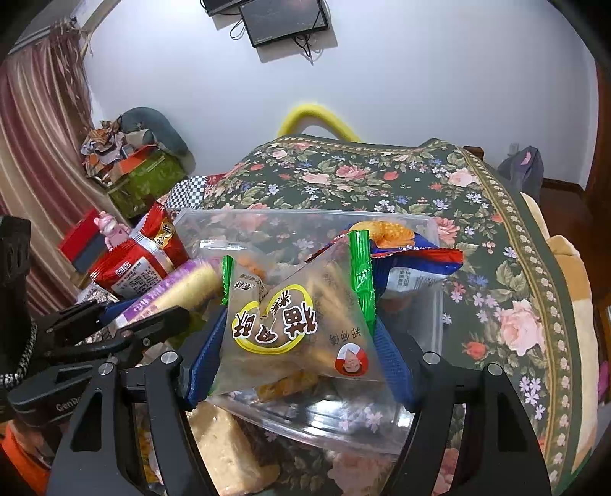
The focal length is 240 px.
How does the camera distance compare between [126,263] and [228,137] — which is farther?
[228,137]

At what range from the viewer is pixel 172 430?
41mm

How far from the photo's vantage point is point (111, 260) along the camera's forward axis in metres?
0.14

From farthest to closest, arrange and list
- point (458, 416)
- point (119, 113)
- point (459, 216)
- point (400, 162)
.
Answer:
point (119, 113) > point (400, 162) > point (459, 216) > point (458, 416)

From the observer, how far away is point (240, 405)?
0.333 ft

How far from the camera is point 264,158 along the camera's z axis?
476 mm

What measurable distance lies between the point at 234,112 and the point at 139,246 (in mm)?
1349

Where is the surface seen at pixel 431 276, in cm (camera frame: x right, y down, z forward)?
(7.1, 1.3, 11.1)

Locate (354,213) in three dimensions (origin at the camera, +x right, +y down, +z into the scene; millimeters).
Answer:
(44, -31, 179)

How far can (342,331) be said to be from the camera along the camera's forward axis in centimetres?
8.9

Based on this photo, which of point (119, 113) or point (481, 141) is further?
point (119, 113)

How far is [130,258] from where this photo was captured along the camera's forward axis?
0.15 m

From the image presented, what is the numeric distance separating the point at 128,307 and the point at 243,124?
1.39m

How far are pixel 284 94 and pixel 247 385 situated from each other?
1340mm

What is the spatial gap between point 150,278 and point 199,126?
150.3cm

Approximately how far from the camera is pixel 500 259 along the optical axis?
19.0 centimetres

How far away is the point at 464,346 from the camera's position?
147mm

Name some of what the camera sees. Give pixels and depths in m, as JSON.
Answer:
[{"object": "blue packet", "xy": [405, 263], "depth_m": 0.112}, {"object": "bin", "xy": [432, 305], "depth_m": 0.113}, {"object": "dark floral cloth", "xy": [382, 179], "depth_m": 0.385}]
